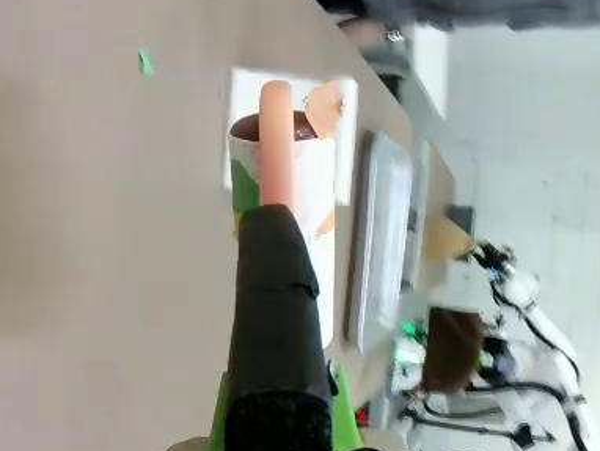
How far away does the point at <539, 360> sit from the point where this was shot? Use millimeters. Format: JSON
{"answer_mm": 1216}

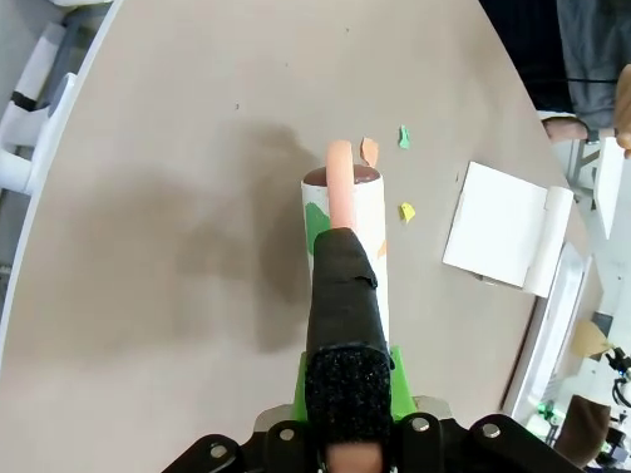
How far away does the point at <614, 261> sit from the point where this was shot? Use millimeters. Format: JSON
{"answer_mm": 3705}

